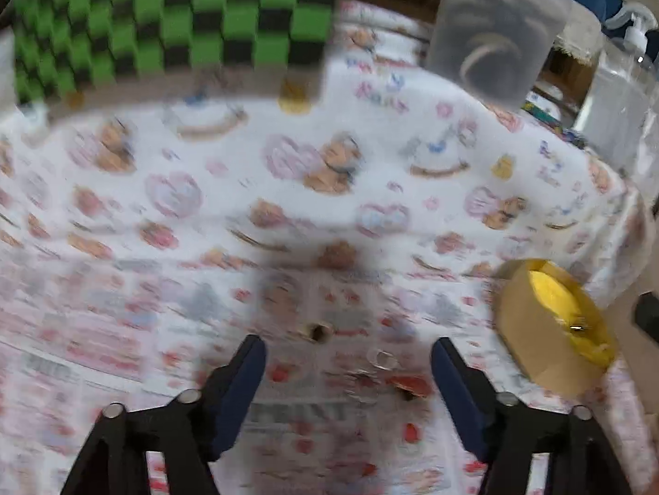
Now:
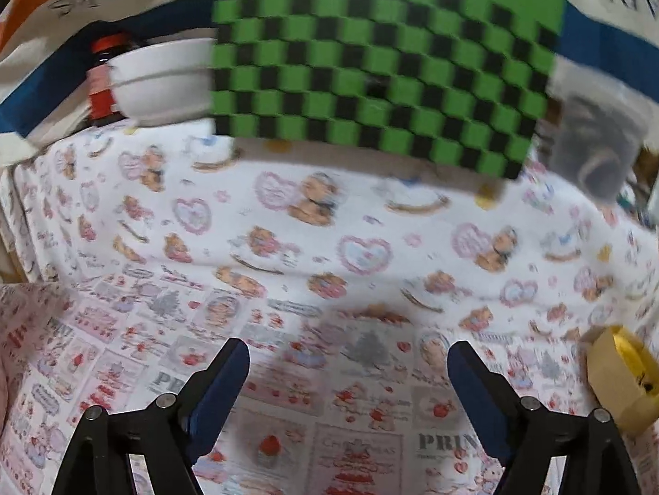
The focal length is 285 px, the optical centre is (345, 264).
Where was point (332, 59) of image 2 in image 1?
[87, 5]
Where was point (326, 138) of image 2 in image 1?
[91, 80]
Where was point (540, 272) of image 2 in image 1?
[408, 192]
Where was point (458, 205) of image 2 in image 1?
[259, 115]
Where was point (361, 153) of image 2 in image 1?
[139, 85]
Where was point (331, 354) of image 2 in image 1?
[163, 312]
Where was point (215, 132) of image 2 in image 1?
[20, 105]
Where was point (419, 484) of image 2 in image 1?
[251, 465]
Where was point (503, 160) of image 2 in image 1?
[287, 43]
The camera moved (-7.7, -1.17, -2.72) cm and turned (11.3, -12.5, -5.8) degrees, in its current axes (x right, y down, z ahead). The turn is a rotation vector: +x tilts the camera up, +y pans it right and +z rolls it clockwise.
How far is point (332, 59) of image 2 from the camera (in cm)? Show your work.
Same point in image 1: (87, 5)
Lens distortion: too large to triangulate
Depth ≈ 10.5 cm
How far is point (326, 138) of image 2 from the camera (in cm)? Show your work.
Same point in image 1: (91, 80)
Lens distortion: too large to triangulate
Depth ≈ 13.1 cm
